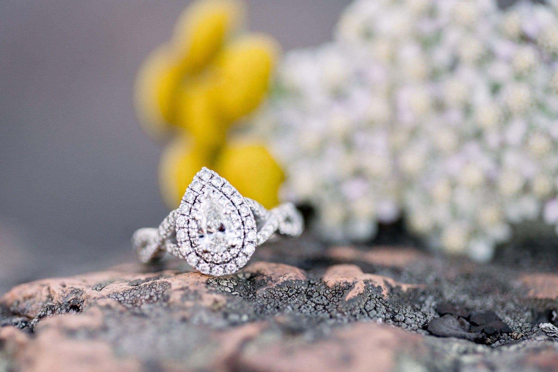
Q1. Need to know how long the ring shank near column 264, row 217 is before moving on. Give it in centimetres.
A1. 2.1

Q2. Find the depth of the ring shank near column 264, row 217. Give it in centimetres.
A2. 7.9

